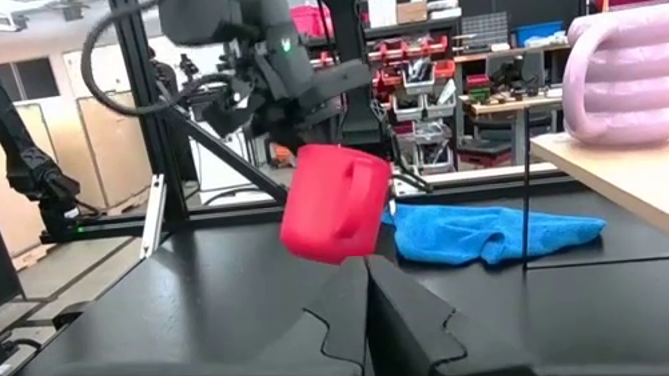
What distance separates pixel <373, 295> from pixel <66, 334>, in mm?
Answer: It comes to 536 millimetres.
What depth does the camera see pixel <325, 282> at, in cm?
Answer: Looks like 53.0 centimetres.
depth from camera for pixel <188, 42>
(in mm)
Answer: The depth is 326 millimetres.
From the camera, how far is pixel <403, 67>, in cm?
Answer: The camera is 228.8 centimetres from pixel <403, 67>.
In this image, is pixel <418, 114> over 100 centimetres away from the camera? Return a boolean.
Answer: true
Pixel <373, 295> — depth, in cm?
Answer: About 8.5 centimetres from the camera.
